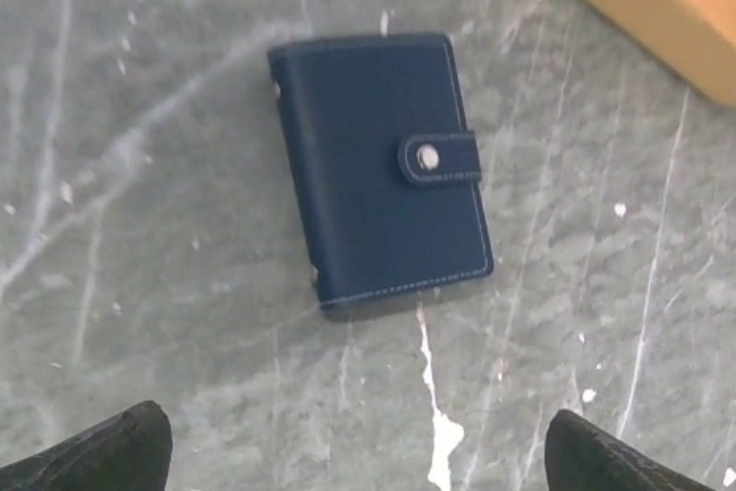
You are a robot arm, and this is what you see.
Say whether the card holder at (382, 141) is less than 14 inches from the pincer tips.
Answer:
yes
